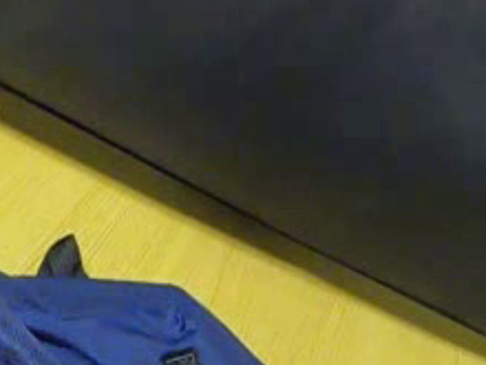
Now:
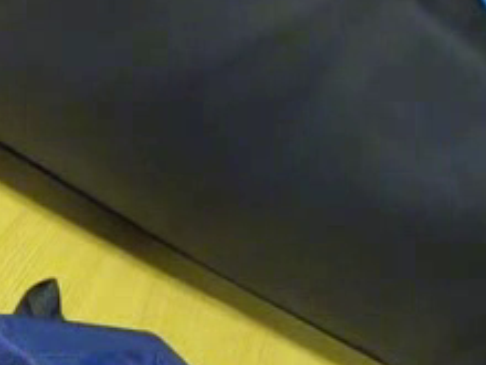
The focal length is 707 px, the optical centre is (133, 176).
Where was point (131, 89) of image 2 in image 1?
[191, 56]
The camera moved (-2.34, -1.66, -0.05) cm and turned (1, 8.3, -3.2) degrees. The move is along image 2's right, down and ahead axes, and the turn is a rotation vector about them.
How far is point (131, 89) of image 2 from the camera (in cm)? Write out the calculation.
In image 1: (191, 56)
Lens distortion: too large to triangulate
Depth ≈ 46.8 cm
